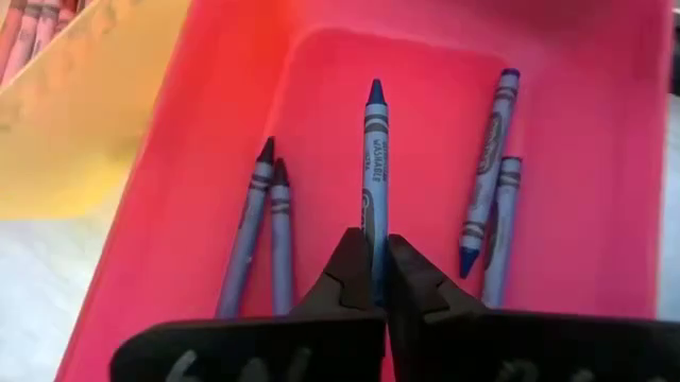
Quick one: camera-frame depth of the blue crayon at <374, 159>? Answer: It's 103 mm away.
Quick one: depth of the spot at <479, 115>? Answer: It's 156 mm away.
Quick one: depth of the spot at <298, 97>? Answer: It's 161 mm away.
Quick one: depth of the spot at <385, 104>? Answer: It's 109 mm away.
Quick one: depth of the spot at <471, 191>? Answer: It's 149 mm away.
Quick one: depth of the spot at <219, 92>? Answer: It's 120 mm away.
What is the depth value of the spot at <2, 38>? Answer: Its depth is about 164 mm.
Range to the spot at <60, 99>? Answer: I'd estimate 107 mm.
